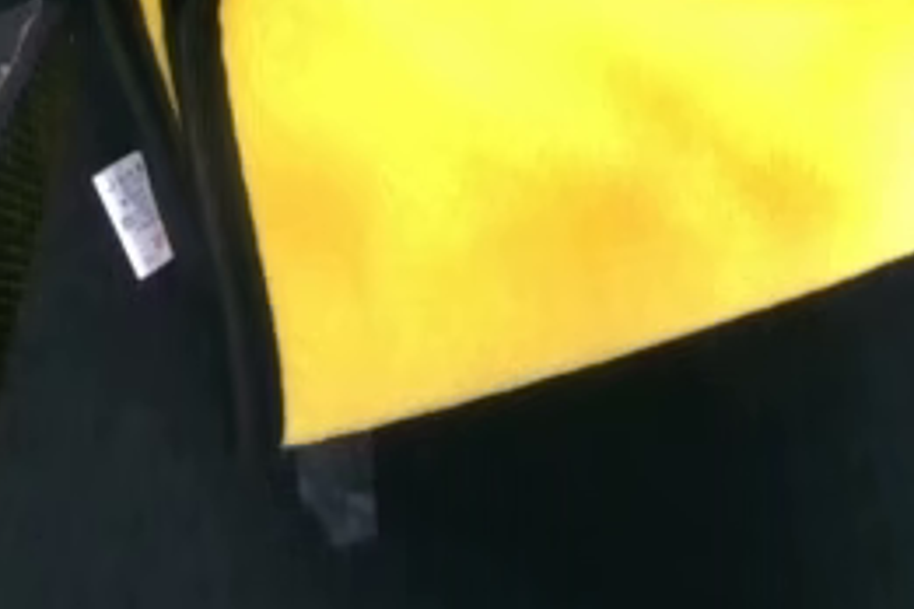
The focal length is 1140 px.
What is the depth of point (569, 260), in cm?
22.9
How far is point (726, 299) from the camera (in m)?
0.229
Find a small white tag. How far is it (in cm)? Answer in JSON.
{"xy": [124, 183], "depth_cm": 23.8}
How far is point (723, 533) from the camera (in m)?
0.255
